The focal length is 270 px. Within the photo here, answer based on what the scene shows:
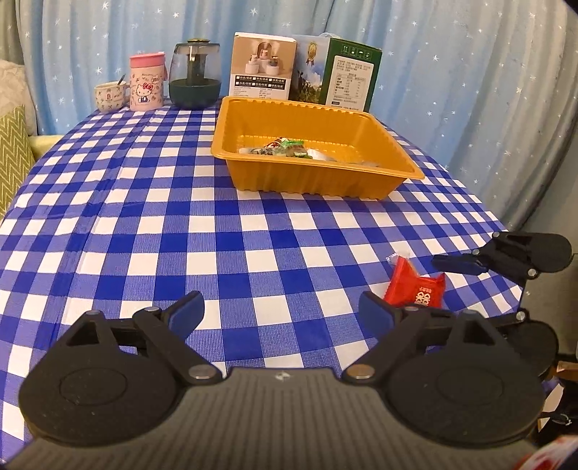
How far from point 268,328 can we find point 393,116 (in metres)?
0.902

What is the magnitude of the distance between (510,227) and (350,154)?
117.0 centimetres

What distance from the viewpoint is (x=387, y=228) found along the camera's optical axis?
12.72 inches

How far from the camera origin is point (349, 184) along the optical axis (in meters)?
0.337

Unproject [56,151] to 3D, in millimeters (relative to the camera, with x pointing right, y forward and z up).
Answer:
(-410, 348, 141)

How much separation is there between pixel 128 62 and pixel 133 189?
30.49 inches

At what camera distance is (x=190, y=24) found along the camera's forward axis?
0.641 metres

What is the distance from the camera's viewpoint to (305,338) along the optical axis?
7.82 inches

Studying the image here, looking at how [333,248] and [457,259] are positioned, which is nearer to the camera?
[457,259]

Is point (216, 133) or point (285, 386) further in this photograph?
point (216, 133)

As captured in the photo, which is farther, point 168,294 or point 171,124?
point 171,124

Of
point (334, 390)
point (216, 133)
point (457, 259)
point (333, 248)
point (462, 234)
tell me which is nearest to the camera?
point (334, 390)

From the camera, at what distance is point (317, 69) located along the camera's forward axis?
47.3cm

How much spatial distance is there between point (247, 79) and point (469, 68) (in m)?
0.835

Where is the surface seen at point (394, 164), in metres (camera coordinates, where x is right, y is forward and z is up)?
(0.168, 0.368, 0.095)

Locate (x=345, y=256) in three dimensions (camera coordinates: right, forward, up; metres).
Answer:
(0.067, 0.275, -0.029)

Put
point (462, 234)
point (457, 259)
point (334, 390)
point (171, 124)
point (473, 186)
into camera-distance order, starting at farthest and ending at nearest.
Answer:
1. point (473, 186)
2. point (171, 124)
3. point (462, 234)
4. point (457, 259)
5. point (334, 390)

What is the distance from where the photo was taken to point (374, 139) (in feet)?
1.398

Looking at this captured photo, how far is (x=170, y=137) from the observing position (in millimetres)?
423

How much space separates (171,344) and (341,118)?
468mm

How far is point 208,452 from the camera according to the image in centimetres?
3.5

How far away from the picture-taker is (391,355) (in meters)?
0.064

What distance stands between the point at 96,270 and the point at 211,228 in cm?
12.8
